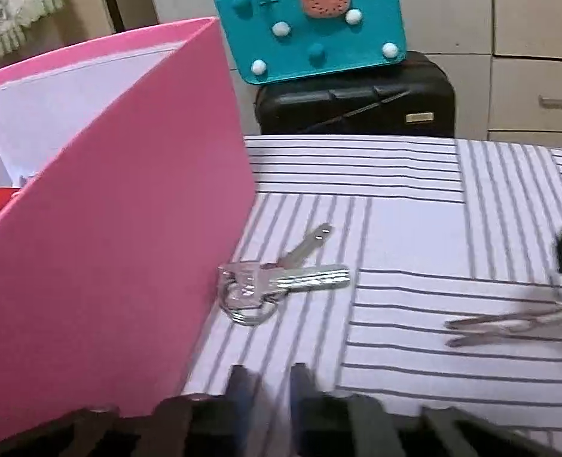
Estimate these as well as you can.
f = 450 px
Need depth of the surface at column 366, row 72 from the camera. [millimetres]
750 millimetres.
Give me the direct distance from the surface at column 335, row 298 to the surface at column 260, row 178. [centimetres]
11.4 centimetres.
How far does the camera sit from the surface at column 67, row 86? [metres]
0.243 metres.
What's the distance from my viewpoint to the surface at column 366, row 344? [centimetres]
17.8 centimetres.
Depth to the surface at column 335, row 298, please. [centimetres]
20.0 centimetres.
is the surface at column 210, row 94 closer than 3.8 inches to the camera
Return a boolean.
False
